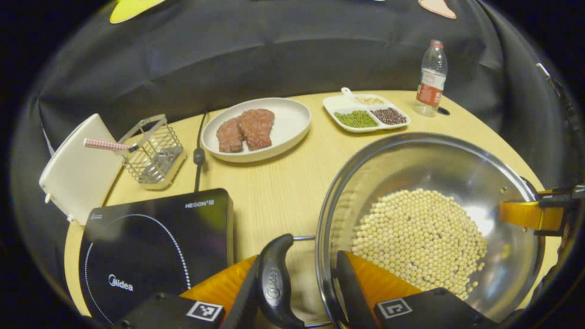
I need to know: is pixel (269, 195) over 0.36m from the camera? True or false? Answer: False.
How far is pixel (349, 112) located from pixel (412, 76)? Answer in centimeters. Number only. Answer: 34.0
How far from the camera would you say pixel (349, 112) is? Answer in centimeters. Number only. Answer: 38.0
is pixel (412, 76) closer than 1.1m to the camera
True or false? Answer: True.
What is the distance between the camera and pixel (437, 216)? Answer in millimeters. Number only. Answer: 173
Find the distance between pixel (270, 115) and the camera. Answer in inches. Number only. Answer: 15.5
